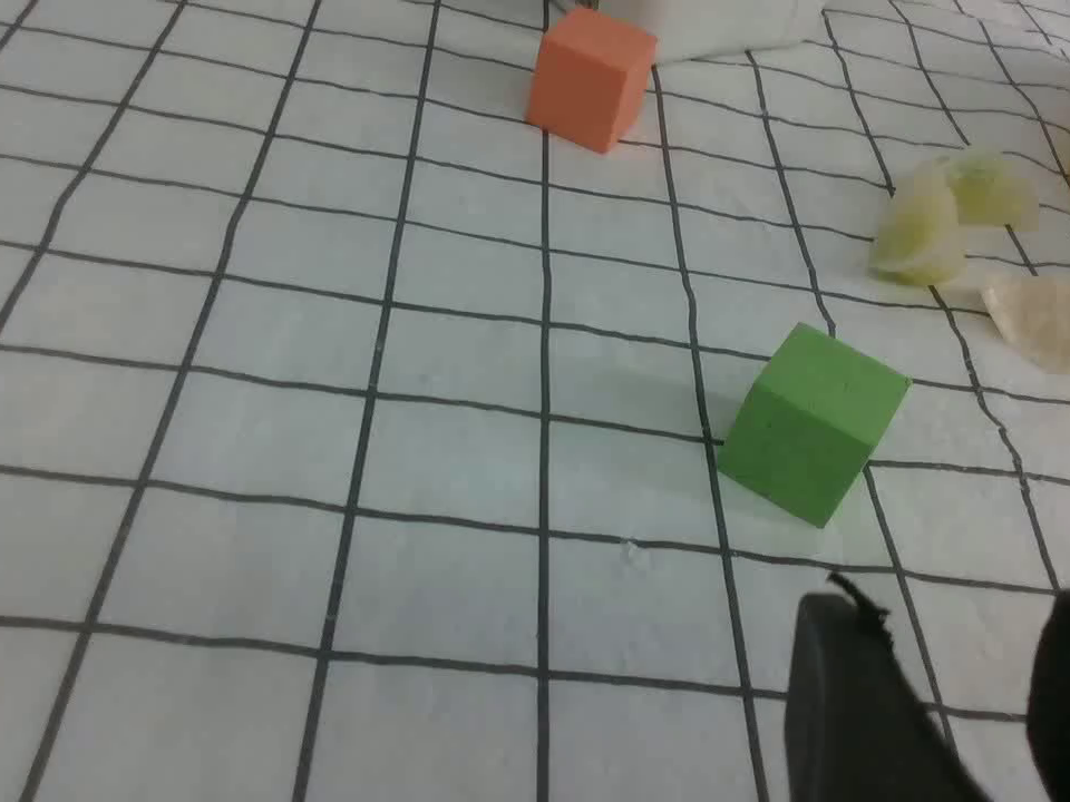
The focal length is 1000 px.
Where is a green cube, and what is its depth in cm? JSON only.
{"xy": [811, 422], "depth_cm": 25.8}
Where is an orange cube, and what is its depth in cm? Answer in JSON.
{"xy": [592, 77], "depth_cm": 37.2}
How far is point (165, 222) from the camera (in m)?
0.309
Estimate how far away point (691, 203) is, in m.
0.380
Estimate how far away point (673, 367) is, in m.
0.312
